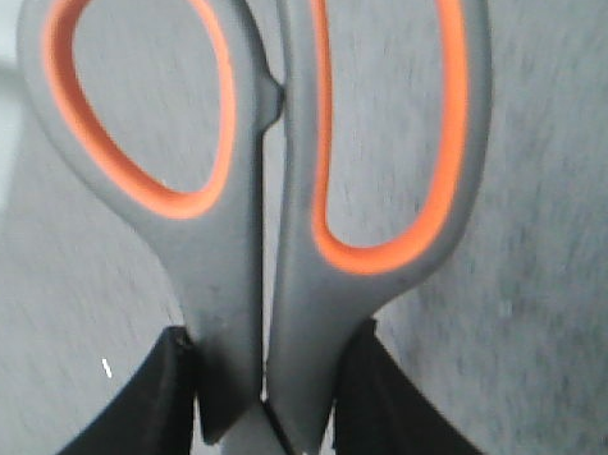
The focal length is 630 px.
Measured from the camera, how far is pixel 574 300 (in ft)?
0.813

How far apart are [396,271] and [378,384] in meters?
0.022

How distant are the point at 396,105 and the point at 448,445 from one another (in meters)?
0.249

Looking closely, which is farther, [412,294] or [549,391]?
[412,294]

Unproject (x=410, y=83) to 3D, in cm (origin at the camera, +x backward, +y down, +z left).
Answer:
(-30.9, -7.1, -5.2)

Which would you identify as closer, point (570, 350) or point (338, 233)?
point (570, 350)

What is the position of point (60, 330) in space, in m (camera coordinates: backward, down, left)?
(-0.440, 0.072, 0.170)

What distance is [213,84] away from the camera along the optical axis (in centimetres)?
39.6

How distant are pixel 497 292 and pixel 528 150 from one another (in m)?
0.061

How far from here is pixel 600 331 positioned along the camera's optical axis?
0.241 meters

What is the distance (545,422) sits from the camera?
24.6 cm

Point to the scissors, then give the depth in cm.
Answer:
(259,160), 9.9 cm

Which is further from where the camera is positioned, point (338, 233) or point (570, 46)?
point (338, 233)

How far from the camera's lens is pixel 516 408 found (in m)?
0.253

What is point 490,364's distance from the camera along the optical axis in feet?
0.859

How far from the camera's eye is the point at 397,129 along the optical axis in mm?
309

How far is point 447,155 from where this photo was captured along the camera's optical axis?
10.9 centimetres

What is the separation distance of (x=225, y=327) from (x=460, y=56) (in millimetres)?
60
